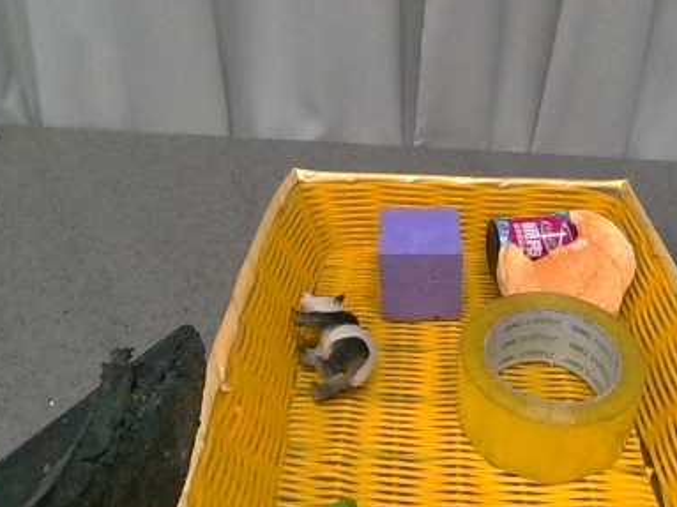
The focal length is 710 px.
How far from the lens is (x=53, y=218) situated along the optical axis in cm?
64.4

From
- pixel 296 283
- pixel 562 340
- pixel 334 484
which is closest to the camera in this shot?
pixel 334 484

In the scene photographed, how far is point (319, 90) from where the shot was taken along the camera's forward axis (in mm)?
721

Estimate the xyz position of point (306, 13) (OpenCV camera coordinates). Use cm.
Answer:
(-3.0, -23.2, 68.0)

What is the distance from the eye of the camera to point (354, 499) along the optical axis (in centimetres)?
38.9

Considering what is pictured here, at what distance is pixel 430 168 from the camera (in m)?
0.70

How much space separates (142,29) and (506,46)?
0.35 meters

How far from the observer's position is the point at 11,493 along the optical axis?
0.07 metres

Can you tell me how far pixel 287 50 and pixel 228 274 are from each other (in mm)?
262

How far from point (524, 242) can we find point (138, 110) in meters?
0.45

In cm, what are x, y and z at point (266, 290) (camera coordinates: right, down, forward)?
(-4.5, 2.4, 46.7)

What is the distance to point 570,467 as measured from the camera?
381 millimetres

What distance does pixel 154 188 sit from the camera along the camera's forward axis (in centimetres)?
68.2

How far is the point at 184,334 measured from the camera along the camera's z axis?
99 mm

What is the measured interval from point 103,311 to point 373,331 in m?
0.20

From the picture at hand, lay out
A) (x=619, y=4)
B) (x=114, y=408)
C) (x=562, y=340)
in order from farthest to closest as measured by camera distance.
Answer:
1. (x=619, y=4)
2. (x=562, y=340)
3. (x=114, y=408)

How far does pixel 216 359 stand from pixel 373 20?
40.1 cm

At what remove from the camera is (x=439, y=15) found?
0.63 meters

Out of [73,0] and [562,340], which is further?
[73,0]

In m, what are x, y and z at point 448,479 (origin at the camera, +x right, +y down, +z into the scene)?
(0.062, 0.128, 0.398)

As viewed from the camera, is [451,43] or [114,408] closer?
[114,408]

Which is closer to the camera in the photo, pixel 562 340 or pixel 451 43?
pixel 562 340

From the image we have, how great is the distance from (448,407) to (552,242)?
15.3 cm
